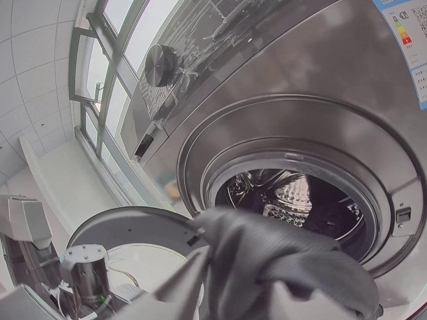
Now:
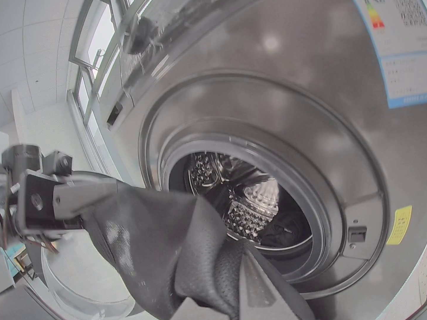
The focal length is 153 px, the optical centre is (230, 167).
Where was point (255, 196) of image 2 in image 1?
[287, 195]
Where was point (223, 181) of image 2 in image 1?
[253, 187]
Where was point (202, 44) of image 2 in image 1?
[244, 69]
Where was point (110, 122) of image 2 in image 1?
[139, 154]
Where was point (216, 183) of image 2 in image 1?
[247, 190]
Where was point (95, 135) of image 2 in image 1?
[109, 164]
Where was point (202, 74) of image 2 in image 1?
[248, 98]
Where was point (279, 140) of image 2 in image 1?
[330, 148]
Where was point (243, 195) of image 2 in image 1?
[275, 197]
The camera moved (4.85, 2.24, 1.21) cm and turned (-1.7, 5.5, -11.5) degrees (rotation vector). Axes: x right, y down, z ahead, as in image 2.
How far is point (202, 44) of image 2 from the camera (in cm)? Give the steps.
Same point in image 1: (244, 69)
Lens distortion: too large to triangulate
Estimated depth ~ 12.5 cm
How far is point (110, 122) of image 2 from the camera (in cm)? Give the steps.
Same point in image 1: (139, 154)
Lens distortion: too large to triangulate
Estimated depth ~ 30.7 cm
